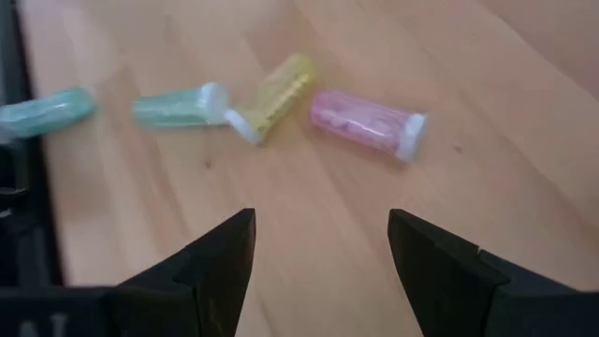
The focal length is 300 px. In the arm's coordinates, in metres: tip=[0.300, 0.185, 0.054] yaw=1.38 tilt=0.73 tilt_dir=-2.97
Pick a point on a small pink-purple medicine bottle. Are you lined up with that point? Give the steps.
Small pink-purple medicine bottle: pixel (387, 129)
Spot straight below the gripper: (353, 237)
Gap right in the picture ≈ 0.023 m
Gap up in the picture ≈ 0.053 m
Picture right, in the arm's axes = (cos(yaw), sin(yaw)) = (cos(1.38), sin(1.38)) = (0.190, 0.982)
Picture up, in the arm's axes = (-sin(yaw), cos(yaw)) = (-0.982, 0.190)
Move = gap right × picture right + gap up × picture up = 0.023 × (0.190, 0.982) + 0.053 × (-0.982, 0.190) = (-0.048, 0.033) m
Goal = tip + move = (0.300, 0.185) + (-0.048, 0.033) = (0.252, 0.218) m
Distance to move = √((-0.048)² + 0.033²) = 0.058 m
Lined up (within 0.02 m)? 0.058 ≥ 0.02, so no
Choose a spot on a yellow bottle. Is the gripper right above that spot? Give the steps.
Yellow bottle: pixel (255, 116)
Spot straight below the gripper: (353, 237)
Gap right in the picture ≈ -0.054 m
Gap up in the picture ≈ 0.072 m
Picture right, in the arm's axes = (cos(yaw), sin(yaw)) = (cos(1.38), sin(1.38)) = (0.190, 0.982)
Picture up, in the arm's axes = (-sin(yaw), cos(yaw)) = (-0.982, 0.190)
Move = gap right × picture right + gap up × picture up = -0.054 × (0.190, 0.982) + 0.072 × (-0.982, 0.190) = (-0.081, -0.039) m
Goal = tip + move = (0.300, 0.185) + (-0.081, -0.039) = (0.219, 0.146) m
Distance to move = √((-0.081)² + (-0.039)²) = 0.090 m
Lined up (within 0.02 m)? 0.090 ≥ 0.02, so no
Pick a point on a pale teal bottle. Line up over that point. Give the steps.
Pale teal bottle: pixel (34, 117)
Spot straight below the gripper: (353, 237)
Gap right in the picture ≈ -0.237 m
Gap up in the picture ≈ 0.093 m
Picture right, in the arm's axes = (cos(yaw), sin(yaw)) = (cos(1.38), sin(1.38)) = (0.190, 0.982)
Picture up, in the arm's axes = (-sin(yaw), cos(yaw)) = (-0.982, 0.190)
Move = gap right × picture right + gap up × picture up = -0.237 × (0.190, 0.982) + 0.093 × (-0.982, 0.190) = (-0.136, -0.215) m
Goal = tip + move = (0.300, 0.185) + (-0.136, -0.215) = (0.164, -0.030) m
Distance to move = √((-0.136)² + (-0.215)²) = 0.254 m
Lined up already (within 0.02 m)? 0.254 ≥ 0.02, so no
